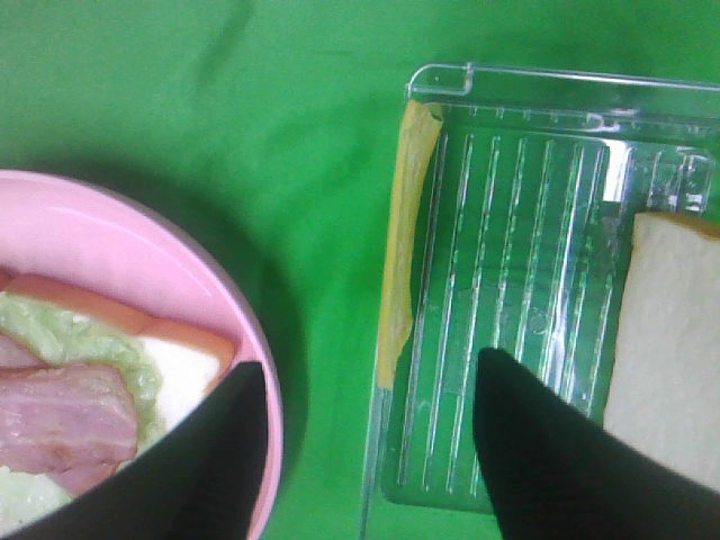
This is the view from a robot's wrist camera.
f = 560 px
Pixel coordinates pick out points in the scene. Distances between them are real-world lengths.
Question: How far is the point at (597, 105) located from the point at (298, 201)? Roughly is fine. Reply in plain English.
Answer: As the crow flies, the point at (597, 105) to the point at (298, 201) is 130 mm.

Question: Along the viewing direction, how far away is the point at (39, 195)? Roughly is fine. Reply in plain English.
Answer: The point at (39, 195) appears at a camera distance of 238 mm.

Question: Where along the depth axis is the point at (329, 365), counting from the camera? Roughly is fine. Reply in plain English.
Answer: From the lens, the point at (329, 365) is about 256 mm away.

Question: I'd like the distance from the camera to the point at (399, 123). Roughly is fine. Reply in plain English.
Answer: The point at (399, 123) has a depth from the camera of 237 mm.

